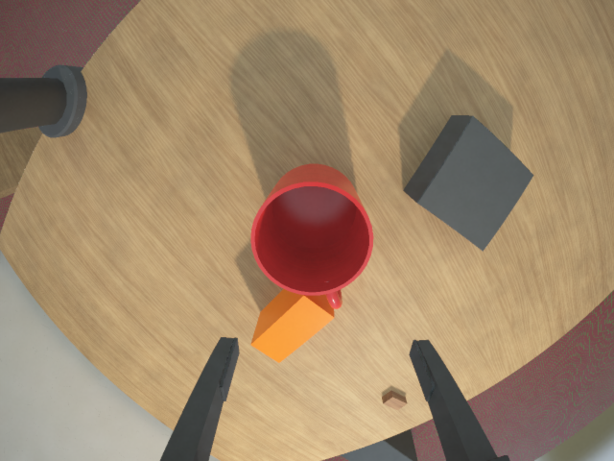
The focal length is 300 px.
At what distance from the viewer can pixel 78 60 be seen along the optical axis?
1.01 meters

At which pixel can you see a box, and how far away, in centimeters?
[469,180], 23.4 centimeters

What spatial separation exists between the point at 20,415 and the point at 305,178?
0.55 m

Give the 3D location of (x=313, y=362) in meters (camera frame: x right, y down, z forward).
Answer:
(0.008, 0.175, 0.372)

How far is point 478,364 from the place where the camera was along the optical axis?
0.37 m

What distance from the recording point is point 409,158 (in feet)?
0.91

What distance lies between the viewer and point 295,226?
302 mm

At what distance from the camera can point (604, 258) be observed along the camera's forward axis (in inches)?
11.92

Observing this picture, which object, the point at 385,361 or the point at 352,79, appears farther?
the point at 385,361

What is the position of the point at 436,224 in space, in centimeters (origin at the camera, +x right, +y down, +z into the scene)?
(13.7, -0.7, 29.9)

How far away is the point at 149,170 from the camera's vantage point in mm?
291

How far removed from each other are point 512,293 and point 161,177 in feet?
1.48

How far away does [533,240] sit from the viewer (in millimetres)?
299

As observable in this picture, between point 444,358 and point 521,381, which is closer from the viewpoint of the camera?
point 444,358

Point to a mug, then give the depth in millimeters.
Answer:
[313,233], 304 millimeters

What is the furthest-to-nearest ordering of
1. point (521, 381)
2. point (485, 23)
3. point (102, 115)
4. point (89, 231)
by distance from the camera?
point (521, 381), point (89, 231), point (102, 115), point (485, 23)

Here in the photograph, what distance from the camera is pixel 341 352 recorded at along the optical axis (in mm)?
364

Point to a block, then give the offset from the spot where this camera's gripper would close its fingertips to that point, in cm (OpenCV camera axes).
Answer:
(290, 323), offset (-2.5, 3.6, 15.1)

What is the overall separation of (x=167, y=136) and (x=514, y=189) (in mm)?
346

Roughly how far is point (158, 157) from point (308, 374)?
33.1 cm
